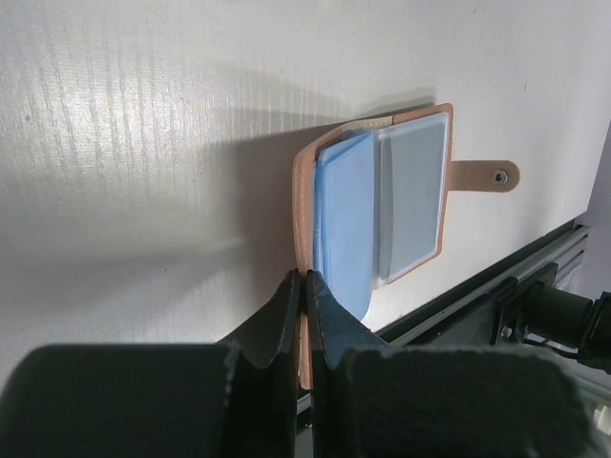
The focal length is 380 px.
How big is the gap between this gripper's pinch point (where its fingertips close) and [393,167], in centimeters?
7.0

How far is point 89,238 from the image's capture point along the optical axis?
0.116 meters

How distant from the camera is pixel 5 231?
101 millimetres

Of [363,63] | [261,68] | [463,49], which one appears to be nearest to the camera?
[261,68]

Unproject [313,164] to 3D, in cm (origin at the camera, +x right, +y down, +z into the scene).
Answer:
(0.2, -2.4, 13.0)

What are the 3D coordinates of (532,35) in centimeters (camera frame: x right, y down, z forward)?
(18.2, -16.2, 30.2)

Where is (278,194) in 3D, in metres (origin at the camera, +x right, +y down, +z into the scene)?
(-0.013, -0.018, 0.164)

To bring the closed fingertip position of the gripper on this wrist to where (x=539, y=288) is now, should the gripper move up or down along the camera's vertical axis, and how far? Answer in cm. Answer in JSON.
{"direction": "down", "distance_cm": 4.8}

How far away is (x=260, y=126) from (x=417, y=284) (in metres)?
0.179

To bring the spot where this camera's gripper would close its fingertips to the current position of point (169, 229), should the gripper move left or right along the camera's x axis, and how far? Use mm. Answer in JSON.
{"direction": "left", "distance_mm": 48}

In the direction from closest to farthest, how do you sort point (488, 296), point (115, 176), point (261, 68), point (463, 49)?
point (115, 176) → point (261, 68) → point (463, 49) → point (488, 296)

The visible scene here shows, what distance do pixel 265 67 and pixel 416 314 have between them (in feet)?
0.712

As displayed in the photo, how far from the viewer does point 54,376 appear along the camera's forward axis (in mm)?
32

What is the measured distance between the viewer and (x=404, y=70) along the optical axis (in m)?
0.201

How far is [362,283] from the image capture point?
17.3 centimetres

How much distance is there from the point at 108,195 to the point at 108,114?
0.024m

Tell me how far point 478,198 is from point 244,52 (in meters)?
0.242

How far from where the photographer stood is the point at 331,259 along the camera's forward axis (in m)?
0.144

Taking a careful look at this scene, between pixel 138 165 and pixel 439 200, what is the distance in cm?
17.3

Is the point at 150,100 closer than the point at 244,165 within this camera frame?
Yes

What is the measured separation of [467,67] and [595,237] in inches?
22.31

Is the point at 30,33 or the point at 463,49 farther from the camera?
the point at 463,49

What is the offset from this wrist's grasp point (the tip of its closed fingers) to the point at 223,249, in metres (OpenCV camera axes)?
(-0.033, -0.011, 0.002)

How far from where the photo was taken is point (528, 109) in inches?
13.22

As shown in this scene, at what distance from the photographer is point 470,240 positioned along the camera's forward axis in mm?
319

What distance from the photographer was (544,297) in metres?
0.439

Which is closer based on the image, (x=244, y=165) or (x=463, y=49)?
(x=244, y=165)
